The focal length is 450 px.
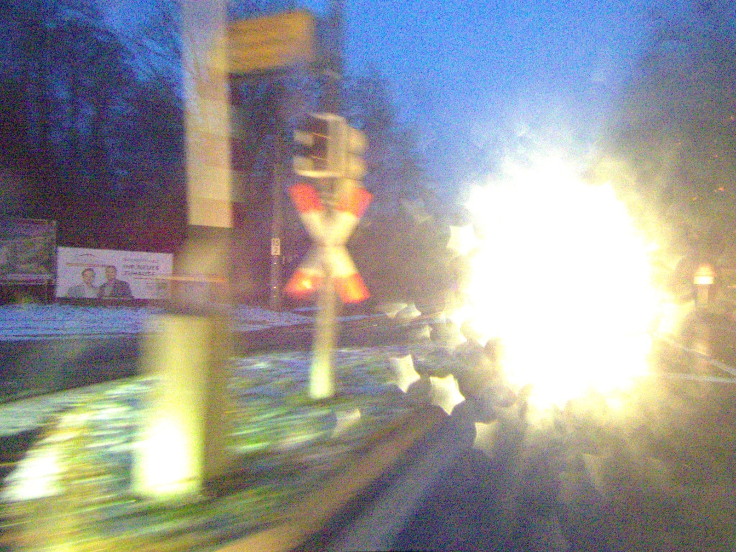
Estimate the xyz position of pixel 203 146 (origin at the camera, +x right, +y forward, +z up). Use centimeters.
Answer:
(-104, 296, 79)

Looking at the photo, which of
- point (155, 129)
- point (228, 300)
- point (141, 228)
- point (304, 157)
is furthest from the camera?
point (141, 228)

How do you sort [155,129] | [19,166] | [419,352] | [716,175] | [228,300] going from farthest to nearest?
[716,175]
[19,166]
[419,352]
[228,300]
[155,129]

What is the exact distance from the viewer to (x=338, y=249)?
4982mm

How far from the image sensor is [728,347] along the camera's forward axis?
2605 centimetres

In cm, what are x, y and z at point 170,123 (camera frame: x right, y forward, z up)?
(-120, 286, 90)

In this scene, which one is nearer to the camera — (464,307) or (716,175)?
(464,307)

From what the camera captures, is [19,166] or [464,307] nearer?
[464,307]

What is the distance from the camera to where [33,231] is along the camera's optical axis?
15232 millimetres

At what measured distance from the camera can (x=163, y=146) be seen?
2855 millimetres

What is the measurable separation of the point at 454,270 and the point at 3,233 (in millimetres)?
34495

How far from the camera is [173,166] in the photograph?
113 inches

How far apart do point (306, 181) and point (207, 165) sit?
2.06m

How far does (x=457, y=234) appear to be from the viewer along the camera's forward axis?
4302 cm

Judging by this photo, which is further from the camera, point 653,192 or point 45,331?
point 653,192

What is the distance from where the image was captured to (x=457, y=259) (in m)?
43.0

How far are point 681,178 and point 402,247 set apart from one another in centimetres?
3134

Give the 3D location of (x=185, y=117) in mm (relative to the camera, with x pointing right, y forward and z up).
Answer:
(-1126, 2899, 947)

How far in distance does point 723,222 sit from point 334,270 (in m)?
34.7

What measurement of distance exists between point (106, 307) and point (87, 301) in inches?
58.2

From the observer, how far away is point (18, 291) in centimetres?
1594

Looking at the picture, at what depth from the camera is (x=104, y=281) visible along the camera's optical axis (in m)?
16.2

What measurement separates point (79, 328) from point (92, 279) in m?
5.60
